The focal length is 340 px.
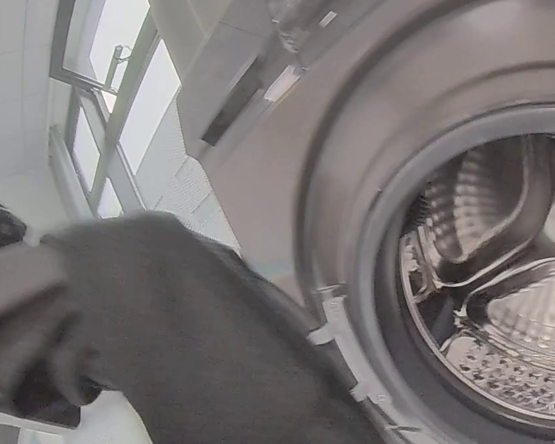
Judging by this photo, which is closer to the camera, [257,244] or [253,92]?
[253,92]

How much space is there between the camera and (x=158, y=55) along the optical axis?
74.51 inches

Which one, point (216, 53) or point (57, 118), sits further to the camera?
point (57, 118)

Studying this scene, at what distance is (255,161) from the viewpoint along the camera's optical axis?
34.2cm

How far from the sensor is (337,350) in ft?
1.080

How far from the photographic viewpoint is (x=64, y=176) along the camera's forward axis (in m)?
3.505

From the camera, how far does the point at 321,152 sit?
283 mm

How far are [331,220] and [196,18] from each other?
43.75 inches

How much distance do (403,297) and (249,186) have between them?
0.644 feet

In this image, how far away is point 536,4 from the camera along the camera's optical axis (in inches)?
5.46

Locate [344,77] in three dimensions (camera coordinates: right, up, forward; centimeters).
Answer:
(4.4, 10.4, 23.9)

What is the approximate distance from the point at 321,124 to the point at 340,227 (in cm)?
8.8

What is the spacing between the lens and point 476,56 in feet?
0.575

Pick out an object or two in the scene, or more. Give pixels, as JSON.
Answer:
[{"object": "garment", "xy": [267, 409]}]

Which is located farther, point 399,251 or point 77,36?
point 77,36

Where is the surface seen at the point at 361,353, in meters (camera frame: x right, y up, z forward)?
(0.083, -0.132, 0.321)

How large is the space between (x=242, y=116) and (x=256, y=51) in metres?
0.070

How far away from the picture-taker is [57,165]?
3.584m
